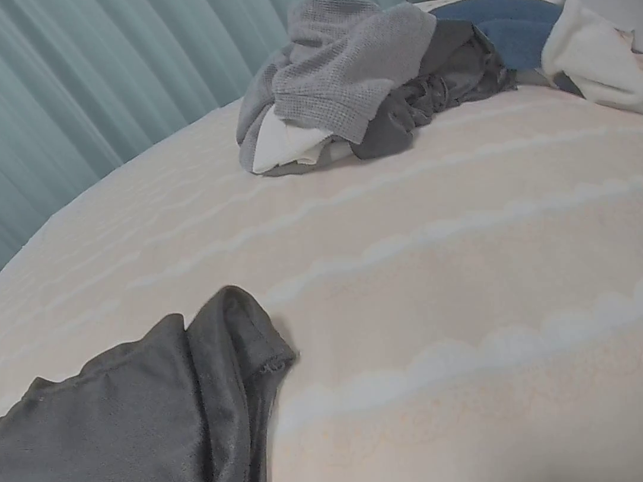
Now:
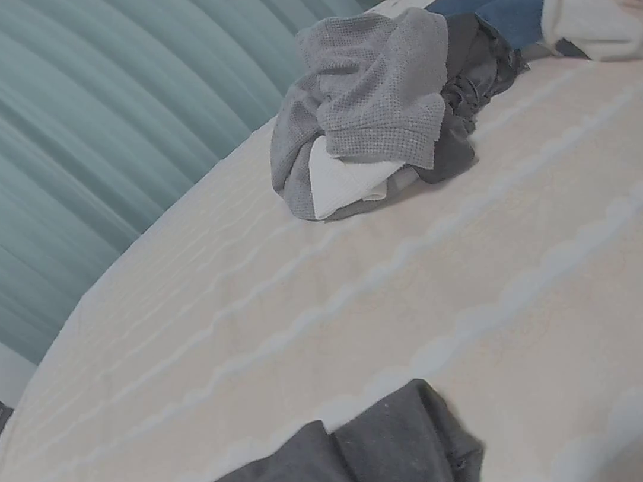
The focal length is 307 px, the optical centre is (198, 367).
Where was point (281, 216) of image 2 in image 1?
[234, 166]
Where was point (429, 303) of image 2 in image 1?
[303, 249]
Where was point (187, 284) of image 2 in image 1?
[139, 214]
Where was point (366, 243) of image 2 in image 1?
[283, 198]
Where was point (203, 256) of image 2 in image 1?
[162, 191]
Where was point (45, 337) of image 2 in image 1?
[9, 251]
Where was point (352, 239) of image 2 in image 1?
[275, 194]
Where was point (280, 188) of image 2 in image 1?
[241, 141]
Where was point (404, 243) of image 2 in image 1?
[310, 202]
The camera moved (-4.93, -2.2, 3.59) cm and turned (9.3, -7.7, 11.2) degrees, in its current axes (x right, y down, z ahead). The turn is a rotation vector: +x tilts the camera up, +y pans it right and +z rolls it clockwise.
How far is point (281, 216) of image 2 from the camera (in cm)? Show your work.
Same point in image 1: (234, 166)
Lens distortion: too large to triangulate
Depth ≈ 33.8 cm
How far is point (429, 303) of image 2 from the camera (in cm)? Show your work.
Same point in image 1: (303, 249)
Lens distortion: too large to triangulate
Depth ≈ 14.0 cm
